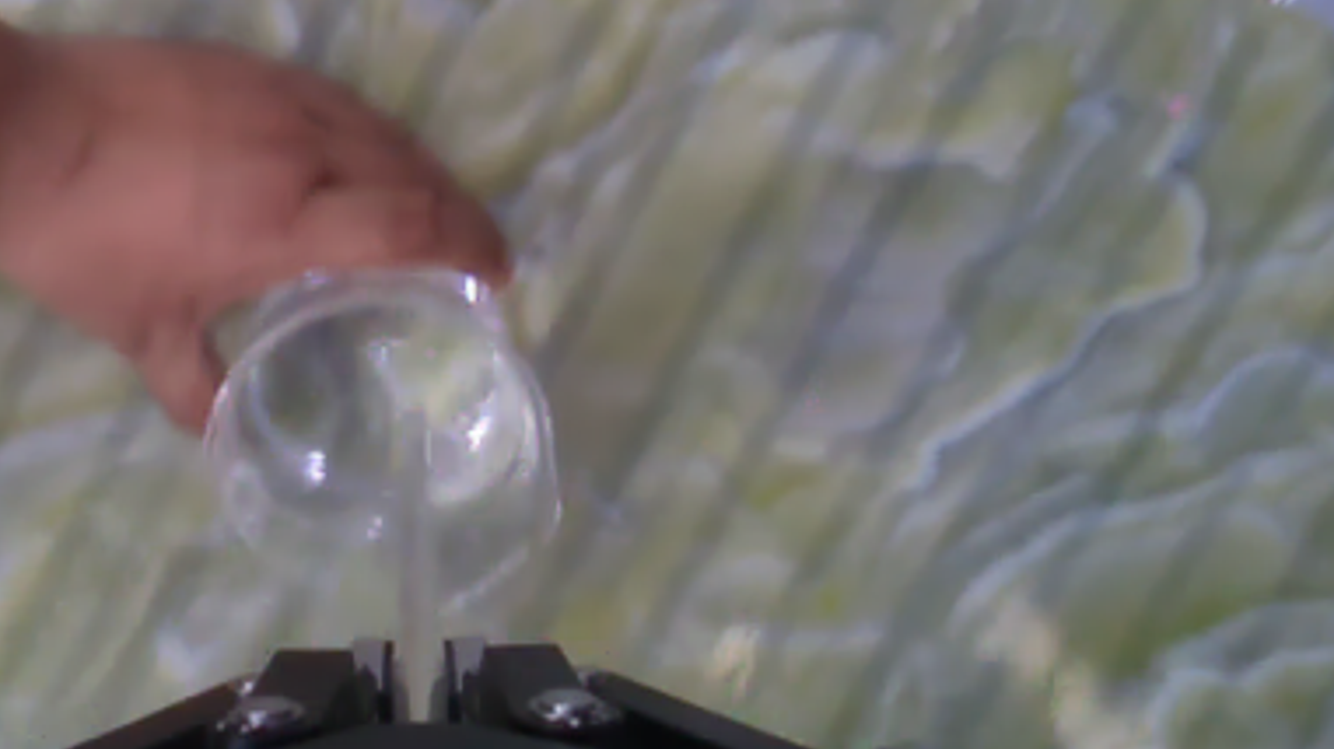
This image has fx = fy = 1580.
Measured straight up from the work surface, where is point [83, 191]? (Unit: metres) About 0.106 m.
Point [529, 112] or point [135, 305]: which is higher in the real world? Point [135, 305].
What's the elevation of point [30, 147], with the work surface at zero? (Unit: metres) About 0.106 m.
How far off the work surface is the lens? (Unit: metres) About 0.522 m.
